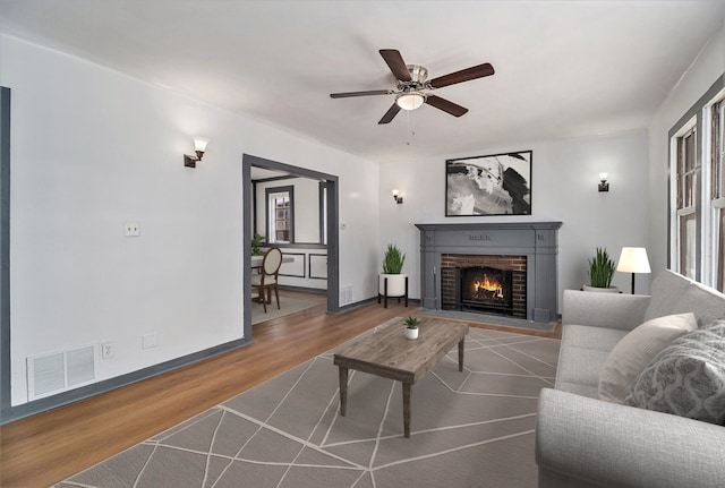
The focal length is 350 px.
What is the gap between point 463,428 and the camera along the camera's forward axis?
2104 mm

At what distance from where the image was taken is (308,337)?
3.98 m

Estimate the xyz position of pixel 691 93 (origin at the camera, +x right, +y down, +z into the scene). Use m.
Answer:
(2.56, -1.17, 2.70)

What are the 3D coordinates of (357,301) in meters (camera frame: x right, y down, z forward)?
(-0.08, 0.94, 5.63)

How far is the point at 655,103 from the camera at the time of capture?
3.43m

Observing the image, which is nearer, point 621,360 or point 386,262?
point 621,360

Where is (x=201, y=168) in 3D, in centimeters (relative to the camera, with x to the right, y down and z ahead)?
(-154, -72, 330)

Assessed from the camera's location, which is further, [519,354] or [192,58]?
[519,354]

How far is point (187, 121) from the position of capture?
10.4 feet

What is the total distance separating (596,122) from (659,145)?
2.16 ft

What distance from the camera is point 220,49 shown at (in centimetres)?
238

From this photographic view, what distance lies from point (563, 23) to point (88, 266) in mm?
3585

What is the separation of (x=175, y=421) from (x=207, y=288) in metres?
1.39

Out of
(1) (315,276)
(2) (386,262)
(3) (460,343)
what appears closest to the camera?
(3) (460,343)

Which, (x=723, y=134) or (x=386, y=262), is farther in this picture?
(x=386, y=262)

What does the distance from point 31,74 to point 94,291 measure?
1519mm

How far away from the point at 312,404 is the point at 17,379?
1885mm

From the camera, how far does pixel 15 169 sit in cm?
222

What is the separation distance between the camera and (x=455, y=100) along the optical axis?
3.25m

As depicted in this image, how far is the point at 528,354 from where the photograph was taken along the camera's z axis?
3375 mm

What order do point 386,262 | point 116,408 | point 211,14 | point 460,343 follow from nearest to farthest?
point 211,14
point 116,408
point 460,343
point 386,262

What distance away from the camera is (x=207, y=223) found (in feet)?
11.0

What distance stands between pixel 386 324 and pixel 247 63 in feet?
11.0
